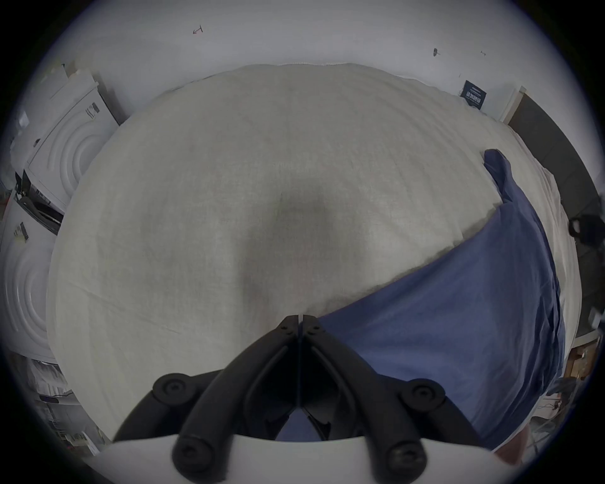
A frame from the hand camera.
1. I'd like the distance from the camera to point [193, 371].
10.7 cm.
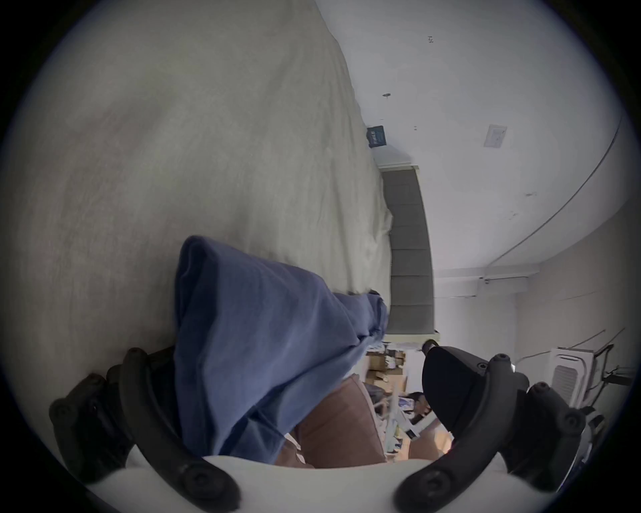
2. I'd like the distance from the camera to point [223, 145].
9.7 cm.
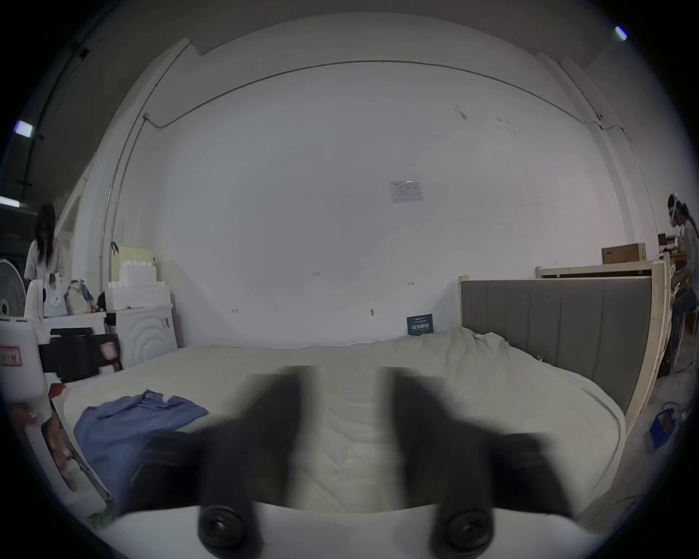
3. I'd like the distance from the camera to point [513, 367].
51.1 cm.
